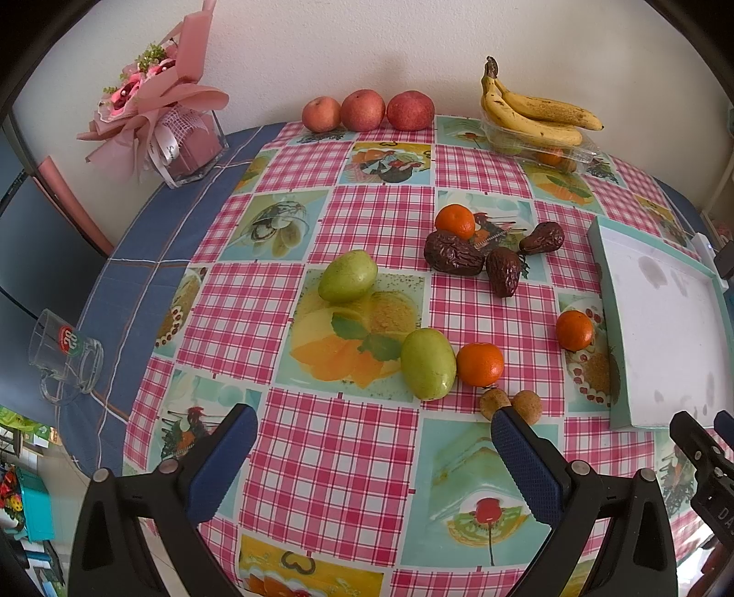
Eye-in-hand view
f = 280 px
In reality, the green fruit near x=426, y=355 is 3.8 cm wide.
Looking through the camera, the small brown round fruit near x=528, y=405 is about 17.4 cm away.
